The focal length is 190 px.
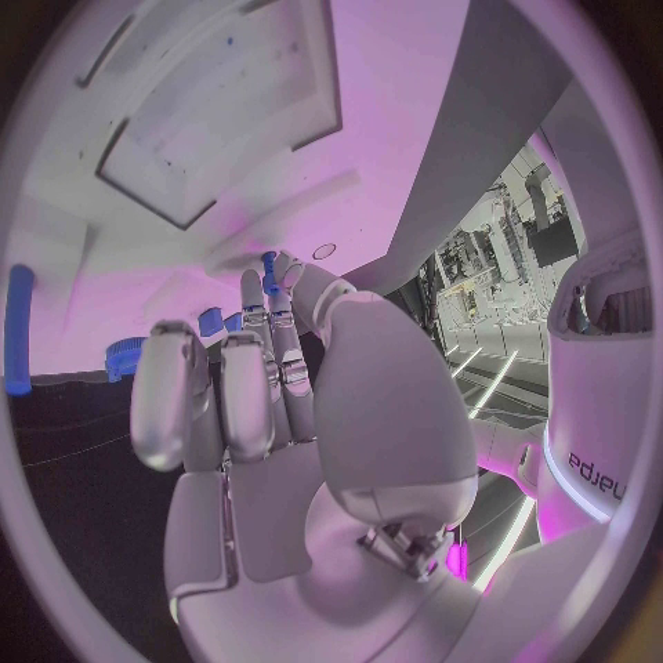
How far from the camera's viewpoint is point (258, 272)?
14.2 centimetres

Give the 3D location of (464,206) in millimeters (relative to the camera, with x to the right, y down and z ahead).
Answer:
(192, -137, 191)

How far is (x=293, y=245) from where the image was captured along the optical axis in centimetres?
13.2

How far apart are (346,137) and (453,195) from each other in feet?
0.55

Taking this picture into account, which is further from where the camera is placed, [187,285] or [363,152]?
[187,285]

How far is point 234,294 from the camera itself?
157 mm

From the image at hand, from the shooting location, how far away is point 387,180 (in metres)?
0.11

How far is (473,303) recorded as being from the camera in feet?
9.49

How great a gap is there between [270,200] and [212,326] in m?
0.11

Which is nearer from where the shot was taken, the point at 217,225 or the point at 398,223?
the point at 217,225

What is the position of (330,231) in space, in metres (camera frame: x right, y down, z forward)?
(0.005, -0.064, 0.141)

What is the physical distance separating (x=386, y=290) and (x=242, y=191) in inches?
21.27

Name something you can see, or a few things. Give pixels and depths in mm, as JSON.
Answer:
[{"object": "small blue peg", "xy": [270, 261], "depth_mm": 122}]

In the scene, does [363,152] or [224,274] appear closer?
[363,152]

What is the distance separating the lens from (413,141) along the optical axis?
82mm

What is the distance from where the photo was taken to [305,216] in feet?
0.36

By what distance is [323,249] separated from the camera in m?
0.16

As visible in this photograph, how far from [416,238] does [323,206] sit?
0.622ft
